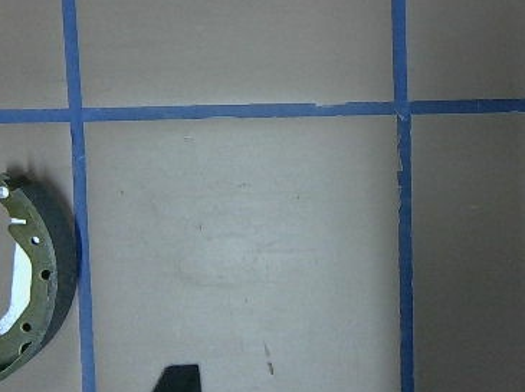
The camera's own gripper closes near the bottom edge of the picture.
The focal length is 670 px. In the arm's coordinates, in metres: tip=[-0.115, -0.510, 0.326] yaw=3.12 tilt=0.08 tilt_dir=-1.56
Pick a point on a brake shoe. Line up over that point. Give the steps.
Brake shoe: pixel (29, 285)
Going straight down, the gripper lands at: (371, 201)
Error right in the image: about -0.249 m
Error up in the image: about -0.056 m
Image right, in the arm's axes = (cos(yaw), sin(yaw)) = (cos(3.12), sin(3.12)) = (-1.000, 0.022)
Image up, in the arm's axes = (-sin(yaw), cos(yaw)) = (-0.022, -1.000)
Move = error right * image right + error up * image up = -0.249 * (-1.000, 0.022) + (-0.056) * (-0.022, -1.000) = (0.250, 0.051) m
Target = tip + move = (-0.115, -0.510) + (0.250, 0.051) = (0.135, -0.459) m
Length of the move = sqrt(0.250^2 + 0.051^2) = 0.255 m
Lined up to begin with (within 0.02 m)? 0.255 >= 0.02, so no
